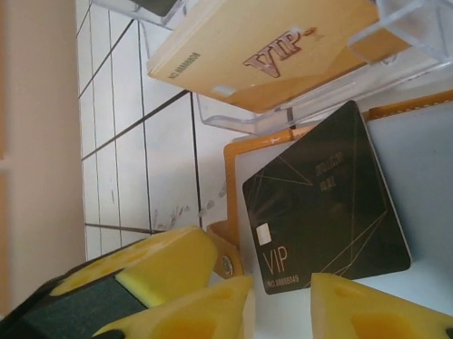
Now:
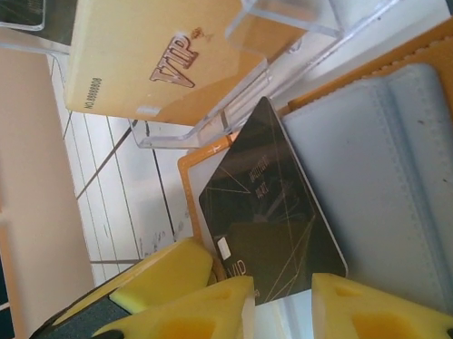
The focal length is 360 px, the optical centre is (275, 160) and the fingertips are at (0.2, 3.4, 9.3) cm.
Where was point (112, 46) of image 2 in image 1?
[228, 28]
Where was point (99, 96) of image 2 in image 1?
[187, 69]
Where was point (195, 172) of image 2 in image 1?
[244, 159]
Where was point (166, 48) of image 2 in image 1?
[275, 39]
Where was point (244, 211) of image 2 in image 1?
[299, 201]
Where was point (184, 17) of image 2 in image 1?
[308, 16]
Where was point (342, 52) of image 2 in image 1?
[436, 72]
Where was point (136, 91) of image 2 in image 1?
[224, 71]
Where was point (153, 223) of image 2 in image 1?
[176, 197]
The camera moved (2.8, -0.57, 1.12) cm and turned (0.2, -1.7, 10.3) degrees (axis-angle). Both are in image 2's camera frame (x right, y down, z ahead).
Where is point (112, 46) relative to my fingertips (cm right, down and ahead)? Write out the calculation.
In image 1: (228, 28)
Lens distortion: small
With the camera's turn undone = (228, 28) rotated by (-0.2, 1.7, -10.3) degrees = (216, 40)
Shift in x = 216 - 112 = 104 px
Pixels from centre = 216 - 275 = -59 px
Depth = (focal length * move right - pixels from centre * move ahead) / shift = (360 * 2.8 - (-59) * 1.12) / 104 = (1008 - (-66.08)) / 104 = 1074.08 / 104 = 10.3 cm
Right of the camera = (x - centre x) * depth / focal length = (112 - 275) * 10.3 / 360 = -4.7 cm
Down from the camera = (y - centre y) * depth / focal length = (46 - 160) * 10.3 / 360 = -3.3 cm
From the fingertips = (right, down, depth) - fingertips = (-4.7, -3.3, 10.3) - (0.2, 3.4, 9.3) = (-4.9, -6.7, 1.0) cm
If I closed now, would that point be between the fingertips? no
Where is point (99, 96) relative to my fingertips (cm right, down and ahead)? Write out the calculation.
In image 1: (187, 69)
Lens distortion: small
With the camera's turn undone = (187, 69) rotated by (-0.2, 1.7, -10.3) degrees = (184, 87)
Shift in x = 184 - 99 = 85 px
Pixels from centre = 184 - 275 = -91 px
Depth = (focal length * move right - pixels from centre * move ahead) / shift = (360 * 2.8 - (-91) * 1.12) / 85 = (1008 - (-101.92)) / 85 = 1109.92 / 85 = 13.1 cm
Right of the camera = (x - centre x) * depth / focal length = (99 - 275) * 13.1 / 360 = -6.4 cm
Down from the camera = (y - centre y) * depth / focal length = (96 - 160) * 13.1 / 360 = -2.3 cm
From the fingertips = (right, down, depth) - fingertips = (-6.4, -2.3, 13.1) - (0.2, 3.4, 9.3) = (-6.6, -5.7, 3.8) cm
If I closed now, would that point be between the fingertips? no
